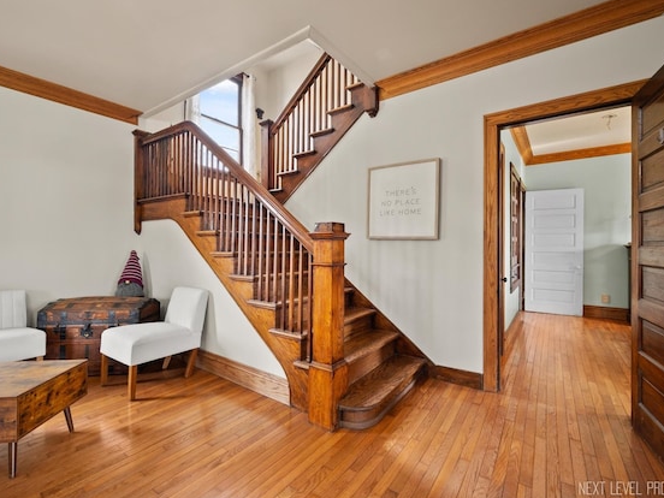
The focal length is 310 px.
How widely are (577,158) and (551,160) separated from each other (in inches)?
14.6

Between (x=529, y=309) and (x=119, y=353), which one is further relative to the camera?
(x=529, y=309)

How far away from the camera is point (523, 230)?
5.58 metres

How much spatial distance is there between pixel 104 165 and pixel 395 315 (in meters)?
3.68

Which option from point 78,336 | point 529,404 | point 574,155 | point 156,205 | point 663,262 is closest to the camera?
point 663,262

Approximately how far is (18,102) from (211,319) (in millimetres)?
2821

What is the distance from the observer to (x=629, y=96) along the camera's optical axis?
2037 mm

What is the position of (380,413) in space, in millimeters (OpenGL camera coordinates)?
(336, -1122, -2140)

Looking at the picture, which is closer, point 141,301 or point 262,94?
point 141,301

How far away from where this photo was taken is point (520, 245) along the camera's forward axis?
538cm

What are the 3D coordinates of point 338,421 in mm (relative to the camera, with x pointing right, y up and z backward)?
(46, -1133, -2059)

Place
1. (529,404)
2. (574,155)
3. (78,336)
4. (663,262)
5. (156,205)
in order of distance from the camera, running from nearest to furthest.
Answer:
(663,262)
(529,404)
(78,336)
(156,205)
(574,155)

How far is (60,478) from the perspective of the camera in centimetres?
159

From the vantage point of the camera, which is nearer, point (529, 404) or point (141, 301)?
point (529, 404)

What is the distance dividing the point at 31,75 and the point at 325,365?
388cm

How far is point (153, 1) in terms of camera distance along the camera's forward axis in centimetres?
211

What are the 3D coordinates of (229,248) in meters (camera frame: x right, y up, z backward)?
(-0.94, 0.01, -2.87)

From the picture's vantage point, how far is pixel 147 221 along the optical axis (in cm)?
379

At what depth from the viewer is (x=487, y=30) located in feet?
7.49

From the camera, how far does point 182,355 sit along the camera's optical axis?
10.2 ft

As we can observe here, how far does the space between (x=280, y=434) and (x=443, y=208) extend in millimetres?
2142

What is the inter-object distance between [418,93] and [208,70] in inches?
78.4

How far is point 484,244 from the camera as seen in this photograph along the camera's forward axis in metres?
2.53
